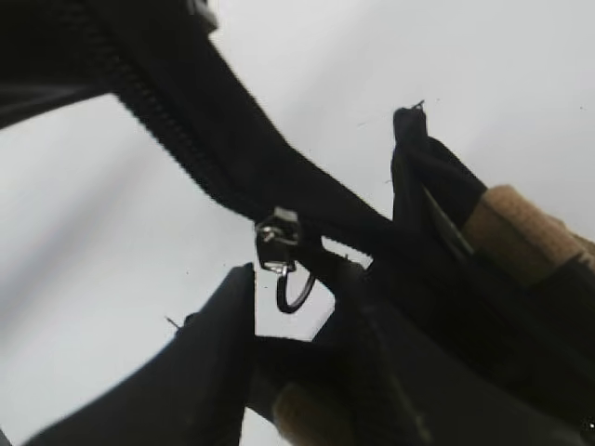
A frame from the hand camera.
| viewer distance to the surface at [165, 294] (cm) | 33.7 |
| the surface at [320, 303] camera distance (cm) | 30.5 |
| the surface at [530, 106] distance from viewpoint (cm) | 31.9 |
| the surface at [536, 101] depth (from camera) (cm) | 31.9 |
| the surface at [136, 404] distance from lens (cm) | 6.4 |
